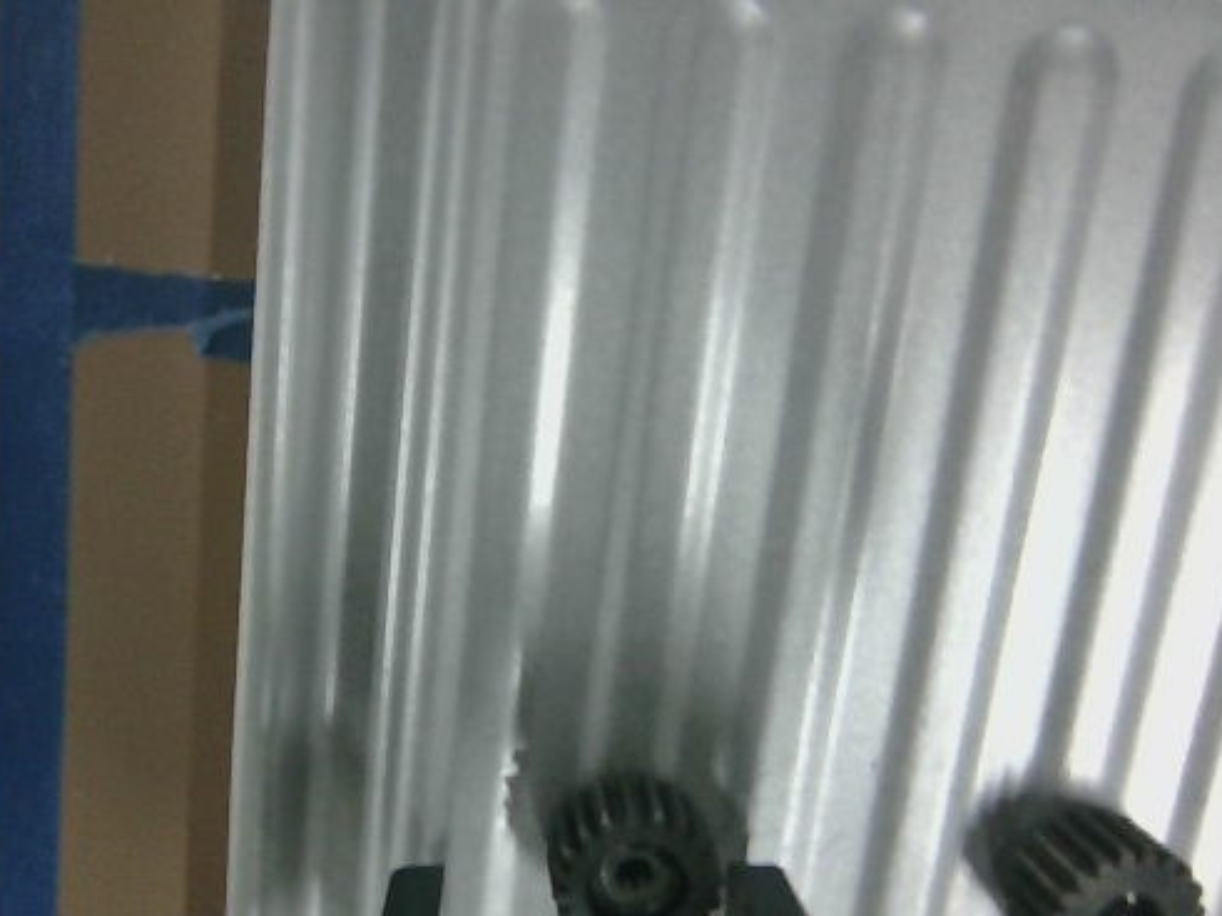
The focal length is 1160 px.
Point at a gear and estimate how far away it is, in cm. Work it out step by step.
Location: (635, 877)
Edge pixels: (554, 889), (712, 843)
Apparent size = √((712 - 554)² + (889 - 843)²) = 165 px
Real size ≈ 2.1 cm
Depth = focal length × real size / apparent size = 1160 × 2.1 / 165 = 14.8 cm
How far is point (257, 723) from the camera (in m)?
0.15
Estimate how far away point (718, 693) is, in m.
0.15
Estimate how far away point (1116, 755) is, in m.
0.15
